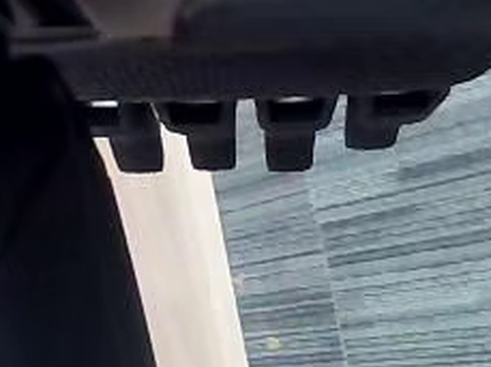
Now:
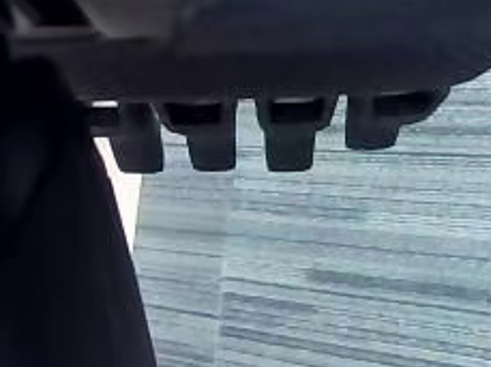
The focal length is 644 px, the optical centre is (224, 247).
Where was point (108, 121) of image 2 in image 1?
on the gripper
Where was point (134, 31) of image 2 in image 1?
on the gripper
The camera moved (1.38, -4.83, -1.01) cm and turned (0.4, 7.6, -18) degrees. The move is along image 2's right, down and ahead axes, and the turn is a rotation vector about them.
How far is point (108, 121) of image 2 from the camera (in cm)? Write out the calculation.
Match in image 1: it moves with the camera, so can't triangulate
Depth by eye ≈ 9.9 cm
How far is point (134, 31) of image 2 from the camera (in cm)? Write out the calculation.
Match in image 1: it moves with the camera, so can't triangulate
Depth by eye ≈ 6.1 cm
